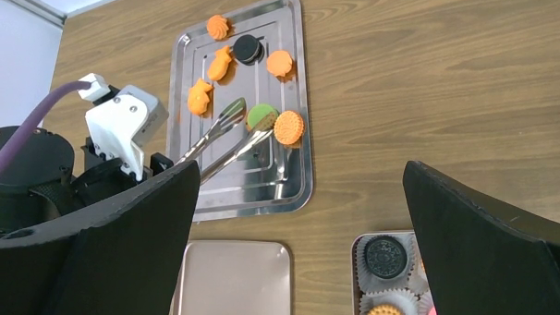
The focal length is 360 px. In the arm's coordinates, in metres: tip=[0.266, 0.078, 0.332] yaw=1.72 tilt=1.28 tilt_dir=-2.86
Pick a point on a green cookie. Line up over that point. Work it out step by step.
Green cookie: pixel (262, 114)
Where the gripper would land: (414, 235)
Error right in the picture ≈ -0.195 m
Error up in the picture ≈ 0.183 m
Picture right, in the arm's axes = (cos(yaw), sin(yaw)) = (cos(1.72), sin(1.72)) = (-0.149, 0.989)
Picture up, in the arm's axes = (-sin(yaw), cos(yaw)) = (-0.989, -0.149)
Move = error right · picture right + error up · picture up = -0.195 · (-0.149, 0.989) + 0.183 · (-0.989, -0.149) = (-0.152, -0.220) m
Goal = tip + move = (0.266, 0.078) + (-0.152, -0.220) = (0.114, -0.142) m
Distance to move = √((-0.152)² + (-0.220)²) = 0.267 m
Lined up to begin with (within 0.02 m)? 0.267 ≥ 0.02, so no
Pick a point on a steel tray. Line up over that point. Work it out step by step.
Steel tray: pixel (249, 187)
Where the gripper would land: (414, 235)
Error right in the picture ≈ -0.226 m
Error up in the picture ≈ 0.079 m
Picture right, in the arm's axes = (cos(yaw), sin(yaw)) = (cos(1.72), sin(1.72)) = (-0.149, 0.989)
Picture up, in the arm's axes = (-sin(yaw), cos(yaw)) = (-0.989, -0.149)
Move = error right · picture right + error up · picture up = -0.226 · (-0.149, 0.989) + 0.079 · (-0.989, -0.149) = (-0.044, -0.235) m
Goal = tip + move = (0.266, 0.078) + (-0.044, -0.235) = (0.222, -0.157) m
Distance to move = √((-0.044)² + (-0.235)²) = 0.239 m
Lined up to begin with (within 0.02 m)? 0.239 ≥ 0.02, so no
